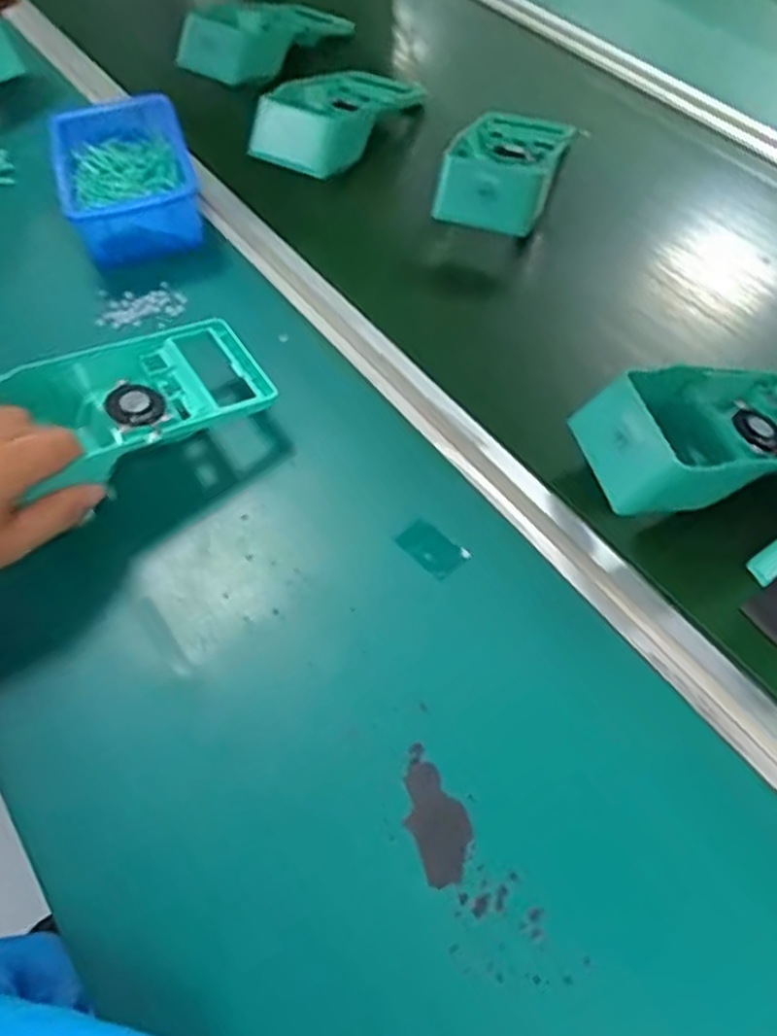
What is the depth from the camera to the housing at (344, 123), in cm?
68.8
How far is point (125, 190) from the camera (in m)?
0.59
